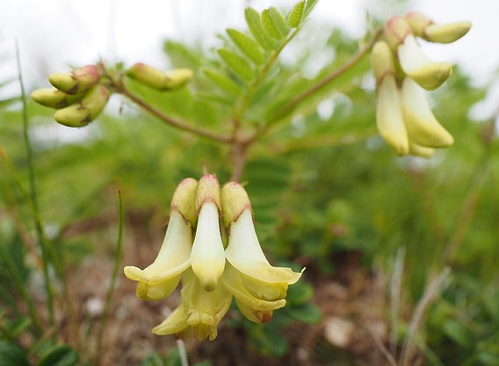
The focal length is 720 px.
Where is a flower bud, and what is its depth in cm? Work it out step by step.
Position in the image: (422, 118)
Endpoints: (403, 81), (437, 147)
Size in pixels = √((437 − 403)² + (147 − 81)²) = 74 px
Real size ≈ 1.7 cm
Depth = focal length × real size / size in pixels = 720 × 1.7 / 74 = 16.5 cm
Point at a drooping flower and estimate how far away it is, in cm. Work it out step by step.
Position in the image: (250, 258)
Endpoints: (226, 184), (268, 316)
Size in pixels = √((268 − 226)² + (316 − 184)²) = 139 px
Real size ≈ 2.7 cm
Depth = focal length × real size / size in pixels = 720 × 2.7 / 139 = 14.0 cm
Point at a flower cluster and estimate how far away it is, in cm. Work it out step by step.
Position in the image: (212, 262)
Endpoints: (208, 174), (215, 336)
Size in pixels = √((215 − 208)² + (336 − 174)²) = 162 px
Real size ≈ 3.2 cm
Depth = focal length × real size / size in pixels = 720 × 3.2 / 162 = 14.2 cm
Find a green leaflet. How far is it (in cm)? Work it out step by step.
Position in the image: (258, 29)
Endpoints: (246, 8), (270, 49)
Size in pixels = √((270 − 246)² + (49 − 8)²) = 48 px
Real size ≈ 1.1 cm
Depth = focal length × real size / size in pixels = 720 × 1.1 / 48 = 16.5 cm
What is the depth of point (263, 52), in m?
0.170
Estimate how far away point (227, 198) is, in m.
0.150
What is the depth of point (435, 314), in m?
0.190
